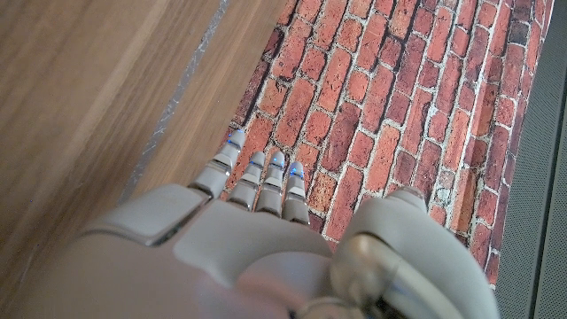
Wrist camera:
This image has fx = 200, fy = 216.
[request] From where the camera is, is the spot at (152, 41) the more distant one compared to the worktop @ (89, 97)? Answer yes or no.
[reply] Yes
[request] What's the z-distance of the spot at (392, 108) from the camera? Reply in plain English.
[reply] About 57.4 centimeters.
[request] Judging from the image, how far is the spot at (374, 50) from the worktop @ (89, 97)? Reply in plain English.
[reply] They're about 66.1 centimeters apart.
